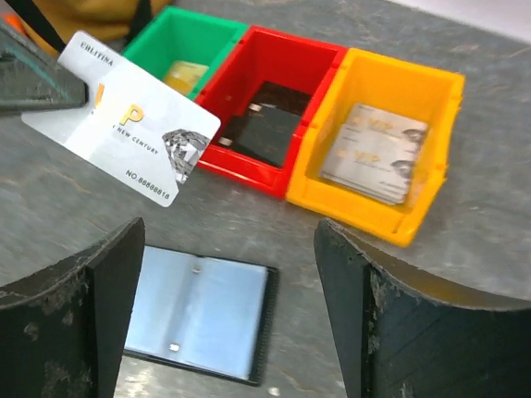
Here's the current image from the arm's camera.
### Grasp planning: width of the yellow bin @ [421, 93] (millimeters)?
123 millimeters

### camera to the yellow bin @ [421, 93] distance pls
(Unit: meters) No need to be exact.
0.39 meters

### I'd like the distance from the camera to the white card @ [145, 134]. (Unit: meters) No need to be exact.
0.18 meters

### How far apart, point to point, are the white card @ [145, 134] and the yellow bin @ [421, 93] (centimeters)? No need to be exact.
33 centimeters

